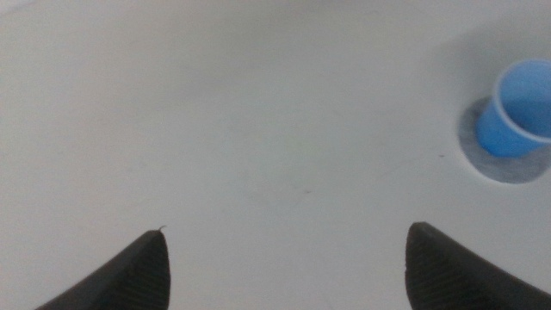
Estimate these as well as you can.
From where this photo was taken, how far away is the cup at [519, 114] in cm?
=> From the lens, the cup at [519, 114] is about 36.8 centimeters away.
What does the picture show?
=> A robot gripper's two dark fingers are over a plain pale surface, with a blue cup on a round grey base near the right edge.
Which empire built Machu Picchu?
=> The Inca Empire built Machu Picchu.
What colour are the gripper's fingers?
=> The gripper's fingers are black.
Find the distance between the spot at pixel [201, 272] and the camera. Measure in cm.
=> The camera sees the spot at pixel [201, 272] at a depth of 35.8 centimeters.
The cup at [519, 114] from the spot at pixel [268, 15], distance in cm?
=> The spot at pixel [268, 15] lies at a distance from the cup at [519, 114] of about 28.0 centimeters.
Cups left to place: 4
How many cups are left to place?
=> 4 cups
